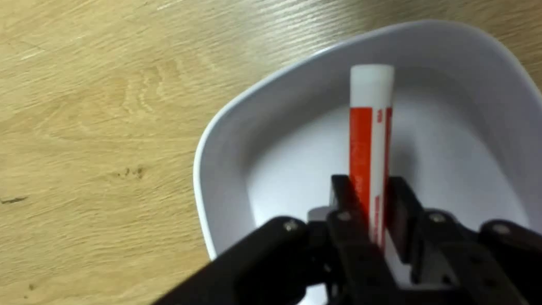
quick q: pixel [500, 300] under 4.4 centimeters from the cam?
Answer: No
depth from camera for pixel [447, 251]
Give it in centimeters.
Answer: 9.9 centimeters
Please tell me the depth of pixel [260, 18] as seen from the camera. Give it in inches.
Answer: 10.2 inches
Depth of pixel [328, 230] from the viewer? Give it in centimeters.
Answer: 12.2 centimeters
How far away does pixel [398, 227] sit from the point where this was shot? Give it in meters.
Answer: 0.146 meters
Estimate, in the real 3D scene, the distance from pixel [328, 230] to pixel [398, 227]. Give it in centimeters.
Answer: 4.0 centimeters
